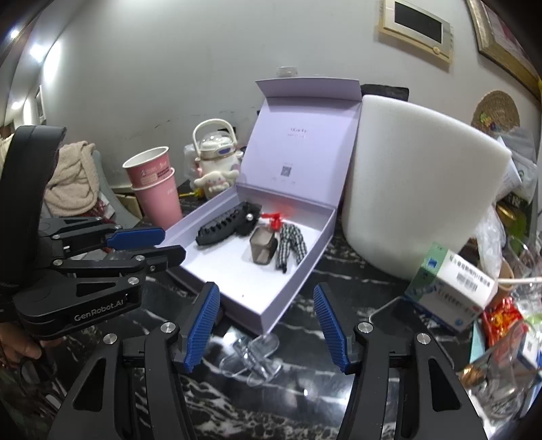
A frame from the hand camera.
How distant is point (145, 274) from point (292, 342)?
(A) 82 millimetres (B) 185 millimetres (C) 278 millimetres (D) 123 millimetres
B
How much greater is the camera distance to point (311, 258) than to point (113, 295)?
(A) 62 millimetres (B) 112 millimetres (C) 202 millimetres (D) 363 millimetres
C
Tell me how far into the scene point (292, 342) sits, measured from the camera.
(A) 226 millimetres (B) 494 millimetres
A
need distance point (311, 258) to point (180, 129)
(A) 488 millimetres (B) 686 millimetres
B
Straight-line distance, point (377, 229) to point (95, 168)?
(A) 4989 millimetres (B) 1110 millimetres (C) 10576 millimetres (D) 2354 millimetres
B
